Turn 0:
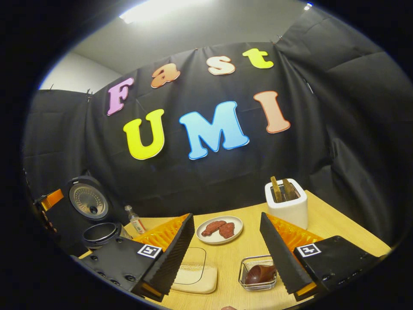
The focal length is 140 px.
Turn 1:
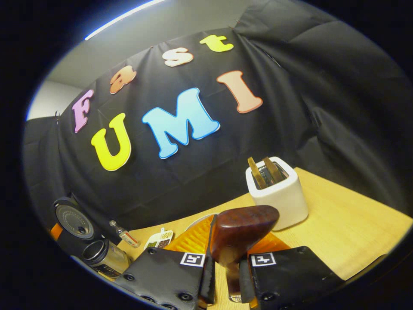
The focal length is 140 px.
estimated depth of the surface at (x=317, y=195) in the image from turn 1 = 0.320 meters
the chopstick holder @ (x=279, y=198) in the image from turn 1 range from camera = 0.254 meters
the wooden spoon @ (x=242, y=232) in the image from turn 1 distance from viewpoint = 0.054 meters
